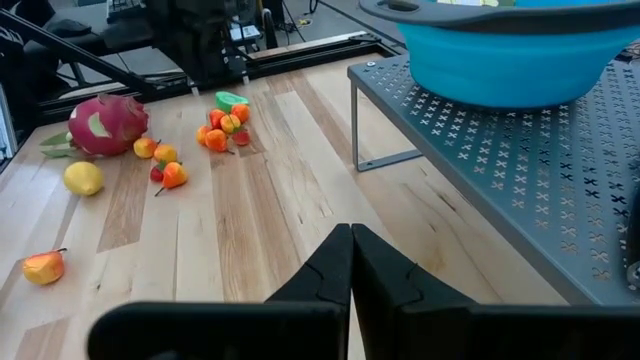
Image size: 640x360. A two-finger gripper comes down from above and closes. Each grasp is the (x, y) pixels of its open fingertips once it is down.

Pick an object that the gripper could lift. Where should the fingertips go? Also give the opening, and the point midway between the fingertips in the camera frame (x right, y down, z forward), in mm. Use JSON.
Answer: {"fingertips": [[20, 292], [76, 253]], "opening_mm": 55, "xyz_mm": [-282, 94, 334]}

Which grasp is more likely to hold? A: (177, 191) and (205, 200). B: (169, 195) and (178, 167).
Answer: B

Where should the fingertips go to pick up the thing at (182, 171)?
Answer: [[152, 194], [192, 166]]

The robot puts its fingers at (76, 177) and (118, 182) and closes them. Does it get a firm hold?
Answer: Yes

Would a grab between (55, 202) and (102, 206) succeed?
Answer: No

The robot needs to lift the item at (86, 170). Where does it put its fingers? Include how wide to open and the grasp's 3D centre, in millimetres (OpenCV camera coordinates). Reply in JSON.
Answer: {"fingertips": [[63, 198], [112, 174]], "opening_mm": 64, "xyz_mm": [-318, 6, 439]}

